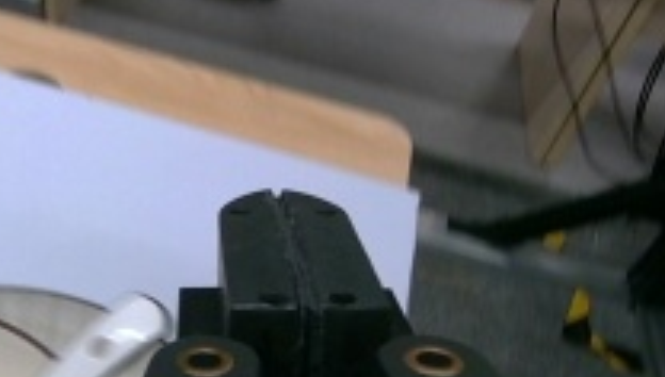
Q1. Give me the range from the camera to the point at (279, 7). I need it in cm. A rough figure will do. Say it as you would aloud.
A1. One hundred eighty-seven centimetres.

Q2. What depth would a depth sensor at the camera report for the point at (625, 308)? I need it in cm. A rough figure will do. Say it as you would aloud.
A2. One hundred thirty-two centimetres.

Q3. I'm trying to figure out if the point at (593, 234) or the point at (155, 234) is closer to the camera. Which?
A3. The point at (155, 234).

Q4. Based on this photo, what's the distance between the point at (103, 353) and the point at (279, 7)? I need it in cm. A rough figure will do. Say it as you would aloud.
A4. One hundred seventy-seven centimetres.

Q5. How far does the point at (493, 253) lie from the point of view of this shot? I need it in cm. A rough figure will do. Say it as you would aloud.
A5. One hundred thirty-five centimetres.

